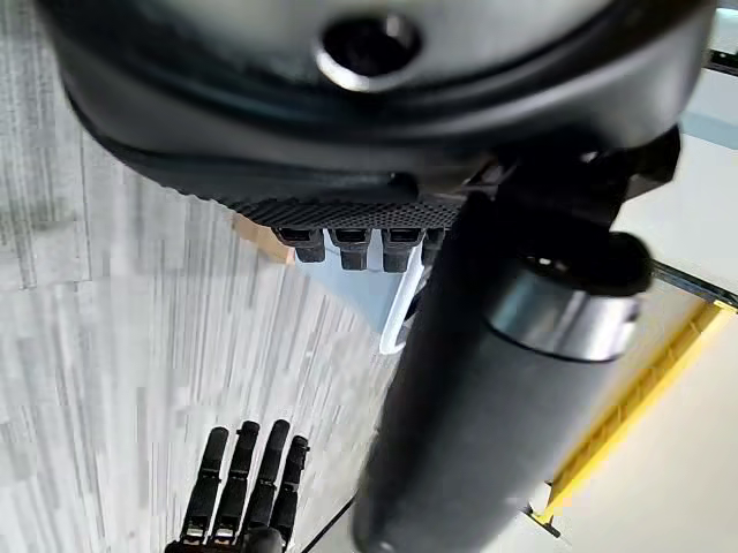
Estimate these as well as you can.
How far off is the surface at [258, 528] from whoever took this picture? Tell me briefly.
25.6 cm, roughly.

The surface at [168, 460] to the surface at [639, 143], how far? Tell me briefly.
About 124.3 cm.

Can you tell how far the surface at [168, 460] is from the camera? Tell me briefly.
98.5 cm, roughly.

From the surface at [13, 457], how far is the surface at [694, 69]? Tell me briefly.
My estimate is 99.9 cm.

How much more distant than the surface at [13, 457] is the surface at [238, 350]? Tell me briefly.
I'd say 37.2 cm.

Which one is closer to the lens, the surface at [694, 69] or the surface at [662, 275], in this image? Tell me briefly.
That would be the surface at [694, 69].

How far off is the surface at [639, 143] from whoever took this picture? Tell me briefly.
Depth: 5.0 cm.

